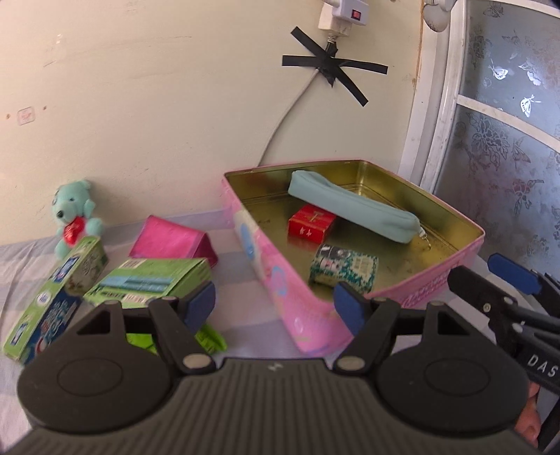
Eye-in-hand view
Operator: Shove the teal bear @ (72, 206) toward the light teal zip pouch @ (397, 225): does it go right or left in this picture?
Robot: right
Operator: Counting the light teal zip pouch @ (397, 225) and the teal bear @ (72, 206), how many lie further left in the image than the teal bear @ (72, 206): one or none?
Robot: none
